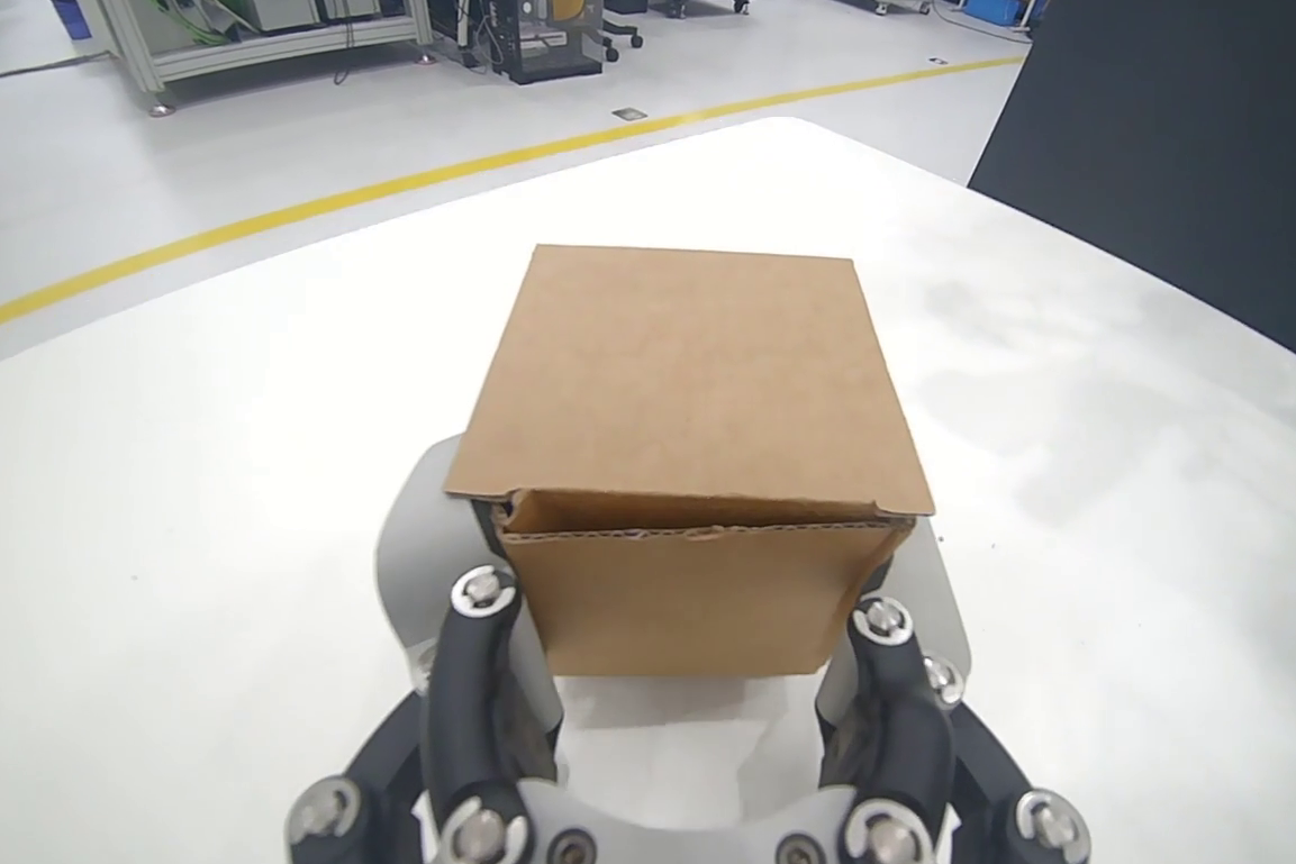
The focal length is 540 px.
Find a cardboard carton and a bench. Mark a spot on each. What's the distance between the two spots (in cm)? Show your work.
Cardboard carton: pixel (685, 390), depth ≈ 11.1 cm
Bench: pixel (207, 556), depth ≈ 17.7 cm
Difference in the image plane ≈ 17.0 cm
Depth difference = 17.7 - 11.1 = 6.6 cm
Total distance = √(difference in the image plane² + depth difference²) = √(17.0² + 6.6²) = 18.2 cm
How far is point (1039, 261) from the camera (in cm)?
36.3
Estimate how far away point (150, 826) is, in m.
0.127
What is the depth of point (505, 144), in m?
1.865
